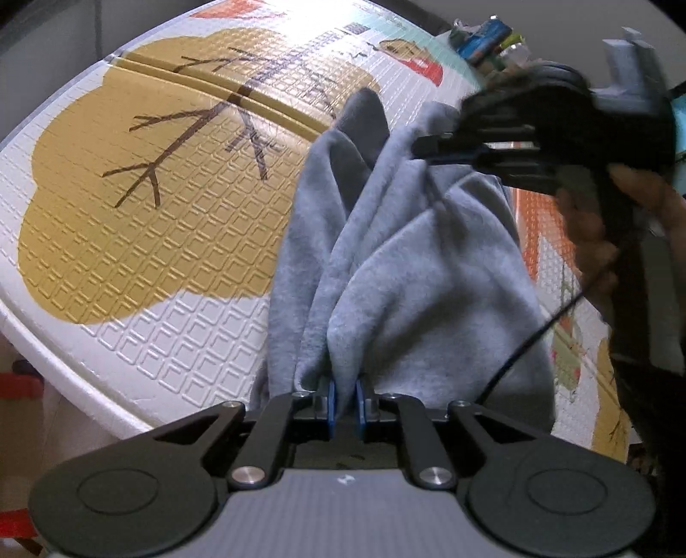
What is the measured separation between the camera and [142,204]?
19.5 centimetres

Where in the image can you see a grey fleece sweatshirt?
(411, 274)

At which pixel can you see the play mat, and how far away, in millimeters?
(142,223), 190 millimeters

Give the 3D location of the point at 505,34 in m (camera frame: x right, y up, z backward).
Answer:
(0.361, 0.588, -0.496)

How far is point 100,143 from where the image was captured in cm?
19.4

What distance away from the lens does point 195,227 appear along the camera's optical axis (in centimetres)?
20.7

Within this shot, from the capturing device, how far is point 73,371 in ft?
0.472

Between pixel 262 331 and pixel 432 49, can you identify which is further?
pixel 432 49

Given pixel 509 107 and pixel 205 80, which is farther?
pixel 205 80

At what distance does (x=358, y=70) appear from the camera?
1.142ft

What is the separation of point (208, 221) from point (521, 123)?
0.676ft

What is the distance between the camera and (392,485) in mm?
56

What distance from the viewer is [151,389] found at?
162 mm

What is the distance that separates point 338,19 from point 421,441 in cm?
61.5

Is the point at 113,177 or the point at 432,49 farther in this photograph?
the point at 432,49

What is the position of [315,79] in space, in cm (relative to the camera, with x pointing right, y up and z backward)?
(-3.7, 24.2, -31.0)

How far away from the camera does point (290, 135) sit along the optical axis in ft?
0.875

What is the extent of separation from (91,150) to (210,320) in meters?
0.188

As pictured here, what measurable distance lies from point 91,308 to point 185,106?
19.7 centimetres
